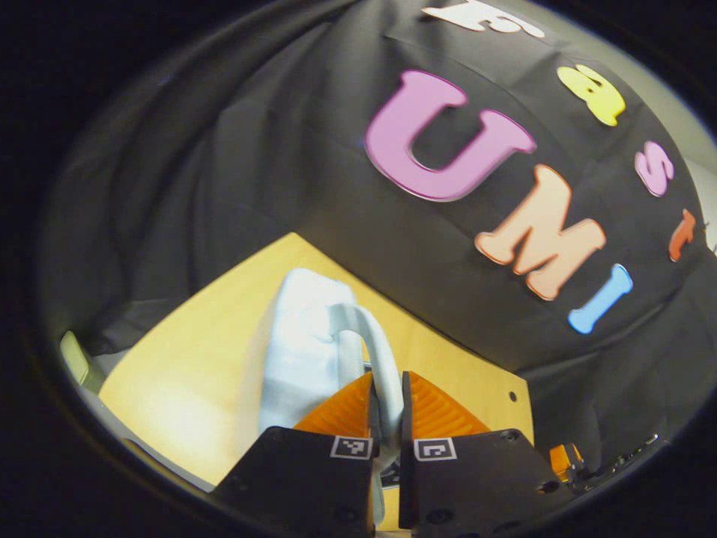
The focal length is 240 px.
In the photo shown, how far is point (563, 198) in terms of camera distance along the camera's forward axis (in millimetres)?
374

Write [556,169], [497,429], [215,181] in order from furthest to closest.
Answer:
[215,181] > [497,429] > [556,169]

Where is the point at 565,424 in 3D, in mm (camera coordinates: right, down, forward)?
(728, 668, 434)

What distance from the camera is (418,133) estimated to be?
16.53 inches

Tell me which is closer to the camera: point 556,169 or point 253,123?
point 556,169

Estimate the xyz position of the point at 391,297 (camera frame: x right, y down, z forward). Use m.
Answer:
(0.096, 0.093, 0.685)

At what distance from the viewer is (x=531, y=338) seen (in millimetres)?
595

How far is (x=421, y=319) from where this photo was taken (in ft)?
2.282

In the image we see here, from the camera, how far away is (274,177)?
59.3cm

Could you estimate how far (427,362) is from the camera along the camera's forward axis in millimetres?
589

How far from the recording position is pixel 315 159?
529 mm

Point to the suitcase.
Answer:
(299, 351)

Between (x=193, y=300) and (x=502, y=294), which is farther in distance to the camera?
(x=502, y=294)

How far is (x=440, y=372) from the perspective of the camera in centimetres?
57.9

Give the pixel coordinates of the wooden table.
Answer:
[179, 351]

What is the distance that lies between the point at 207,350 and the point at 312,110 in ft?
2.044

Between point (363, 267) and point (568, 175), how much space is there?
1.979 ft

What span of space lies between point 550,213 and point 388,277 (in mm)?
465

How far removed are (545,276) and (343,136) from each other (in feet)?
2.117
